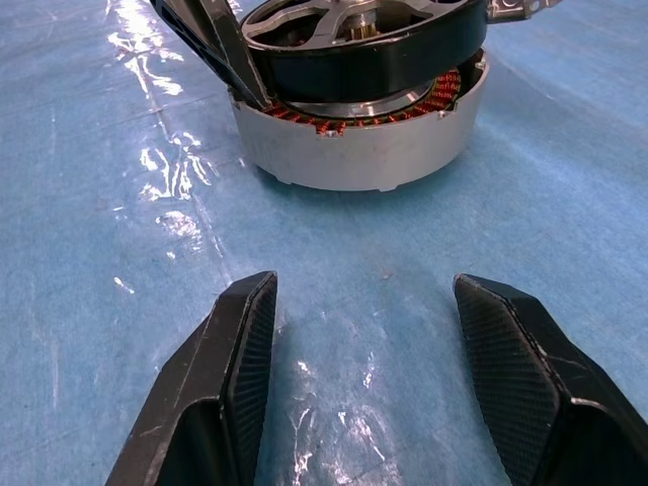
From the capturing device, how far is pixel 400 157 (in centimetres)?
12.1

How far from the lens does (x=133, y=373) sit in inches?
4.15

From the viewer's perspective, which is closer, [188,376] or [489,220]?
[188,376]

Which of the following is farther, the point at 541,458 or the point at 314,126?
the point at 314,126

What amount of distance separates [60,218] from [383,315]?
0.12 m

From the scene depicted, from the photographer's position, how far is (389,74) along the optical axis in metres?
0.11

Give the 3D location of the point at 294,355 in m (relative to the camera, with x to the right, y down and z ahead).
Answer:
(-0.006, 0.029, 0.105)

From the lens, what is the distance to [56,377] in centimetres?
10.6

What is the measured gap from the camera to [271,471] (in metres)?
0.09

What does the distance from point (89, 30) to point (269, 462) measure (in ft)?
0.95

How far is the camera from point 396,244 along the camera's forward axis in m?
0.13

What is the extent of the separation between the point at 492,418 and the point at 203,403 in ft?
0.20

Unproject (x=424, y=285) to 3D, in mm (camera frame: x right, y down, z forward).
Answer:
(31, 11, 117)

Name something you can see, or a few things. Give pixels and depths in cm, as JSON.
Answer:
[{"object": "motor housing", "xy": [354, 141], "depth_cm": 11.7}]

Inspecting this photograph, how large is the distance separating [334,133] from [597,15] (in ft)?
0.70

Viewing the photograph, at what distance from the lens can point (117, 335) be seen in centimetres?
11.3

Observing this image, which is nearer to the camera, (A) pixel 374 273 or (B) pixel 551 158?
(A) pixel 374 273

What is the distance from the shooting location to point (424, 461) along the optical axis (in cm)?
8.8
